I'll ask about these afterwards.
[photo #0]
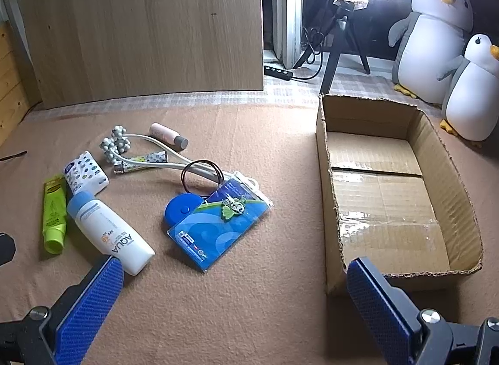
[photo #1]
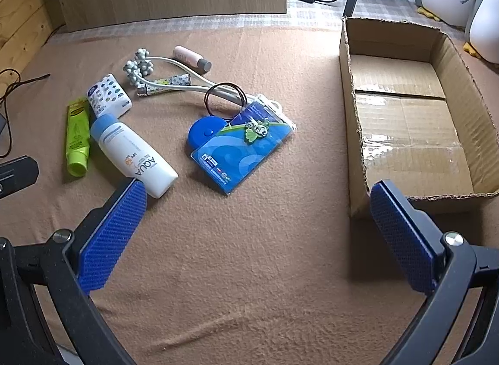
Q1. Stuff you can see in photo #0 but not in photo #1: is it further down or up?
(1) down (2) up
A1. (2) up

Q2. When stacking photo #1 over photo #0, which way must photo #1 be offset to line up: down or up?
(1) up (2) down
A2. (2) down

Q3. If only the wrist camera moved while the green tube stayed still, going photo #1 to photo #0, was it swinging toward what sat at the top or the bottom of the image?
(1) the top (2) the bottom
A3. (1) the top

